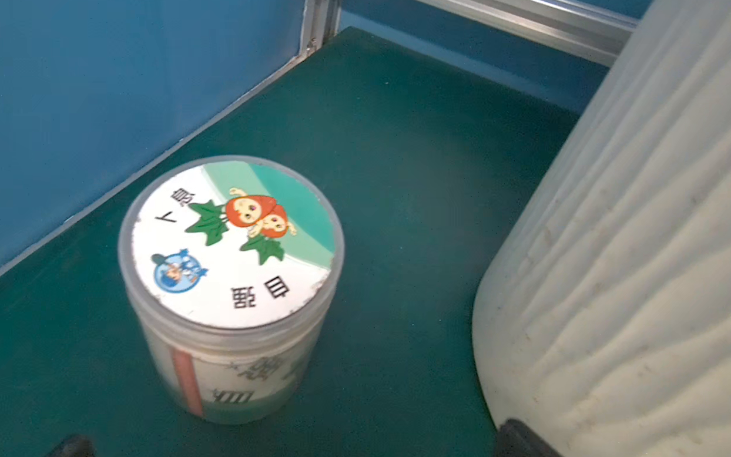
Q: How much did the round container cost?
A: Can't tell from the photo.
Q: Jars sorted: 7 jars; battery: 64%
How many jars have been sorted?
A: 7 jars have been sorted.
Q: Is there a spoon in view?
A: No, there is no spoon in view.
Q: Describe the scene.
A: A round container with a cartoon-decorated lid stands on a dark green surface. To its right is a large off-white object with wavy ridges, partly out of frame. Blue panels with metal framing rise behind them.
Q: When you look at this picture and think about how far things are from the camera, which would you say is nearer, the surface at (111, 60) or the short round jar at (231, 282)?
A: the short round jar at (231, 282)
